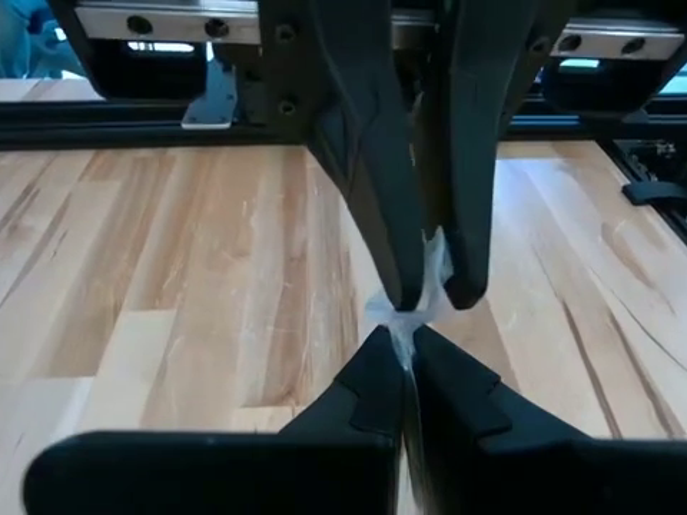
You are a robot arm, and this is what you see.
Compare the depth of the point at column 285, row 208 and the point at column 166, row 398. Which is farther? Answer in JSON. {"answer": "point at column 285, row 208"}
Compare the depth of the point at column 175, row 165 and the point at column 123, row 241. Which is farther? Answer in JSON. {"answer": "point at column 175, row 165"}
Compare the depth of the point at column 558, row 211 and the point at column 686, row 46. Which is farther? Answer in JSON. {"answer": "point at column 558, row 211"}
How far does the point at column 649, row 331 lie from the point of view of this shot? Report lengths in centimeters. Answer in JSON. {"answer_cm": 31.9}
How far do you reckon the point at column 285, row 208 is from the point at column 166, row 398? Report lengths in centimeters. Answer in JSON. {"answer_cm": 19.3}
